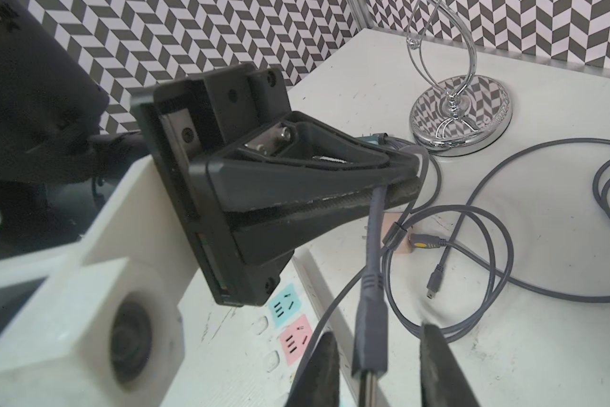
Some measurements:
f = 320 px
1. How far would my fingertips travel in a straight line to get to the shiny silver stand @ (462,118)? (in millimeters) No need to be exact.
About 396 mm.
2. How far is the flat metal plug @ (369,359) from the end of the gripper fingers? (in millimeters) No need to be exact.
About 19 mm.
